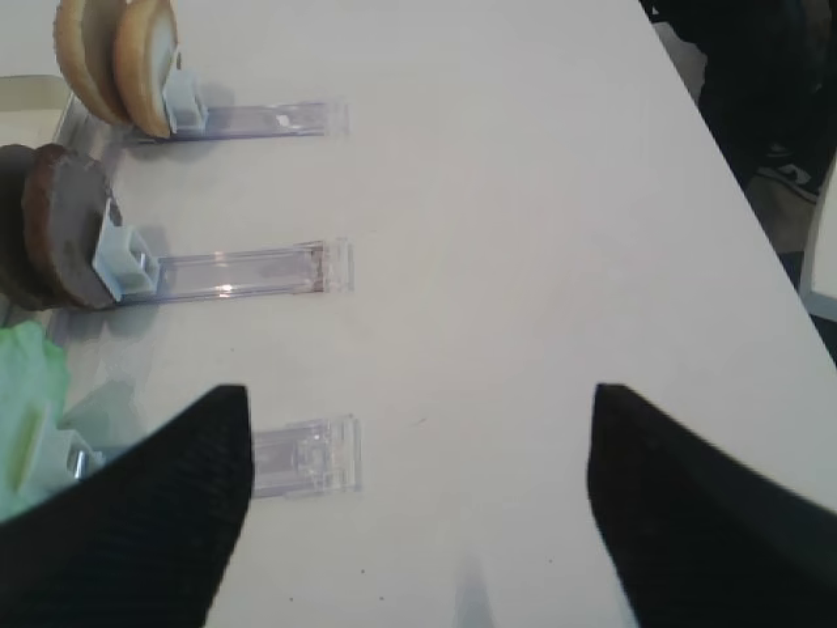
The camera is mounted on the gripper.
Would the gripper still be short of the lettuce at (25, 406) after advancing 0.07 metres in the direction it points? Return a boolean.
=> True
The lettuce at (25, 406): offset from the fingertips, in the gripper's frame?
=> 0.176 metres left, then 0.084 metres down, then 0.146 metres forward.
